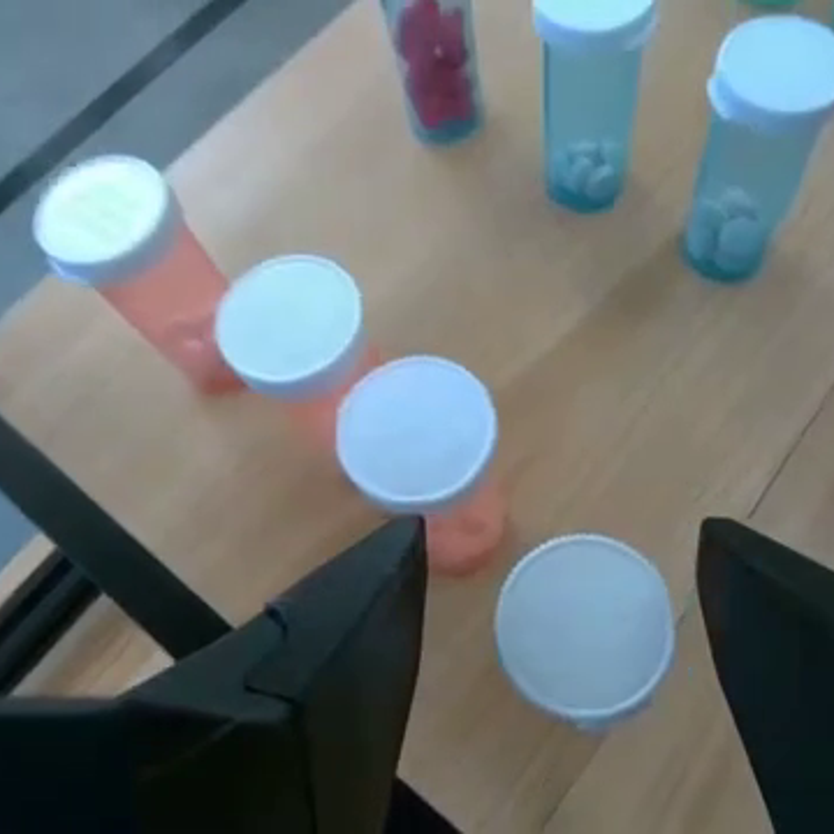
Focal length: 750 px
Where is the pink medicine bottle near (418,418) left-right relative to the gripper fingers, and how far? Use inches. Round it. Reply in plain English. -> The side offset from the fingertips to the pink medicine bottle near (418,418) works out to 1 inch to the left.
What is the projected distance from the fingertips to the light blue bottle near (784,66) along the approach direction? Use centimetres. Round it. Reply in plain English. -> The along-axis distance from the fingertips to the light blue bottle near (784,66) works out to 6 centimetres.
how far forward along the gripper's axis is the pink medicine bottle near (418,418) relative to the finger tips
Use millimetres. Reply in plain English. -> The fingertips would draw even with the pink medicine bottle near (418,418) after a forward move of 18 millimetres.
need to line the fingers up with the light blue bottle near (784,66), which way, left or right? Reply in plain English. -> Horizontally, the light blue bottle near (784,66) is offset from the gripper to the right.
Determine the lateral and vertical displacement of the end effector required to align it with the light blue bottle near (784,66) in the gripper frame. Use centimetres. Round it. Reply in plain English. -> Aligning the claw with the light blue bottle near (784,66) in the tool frame takes 4 centimetres to the right and 7 centimetres up.
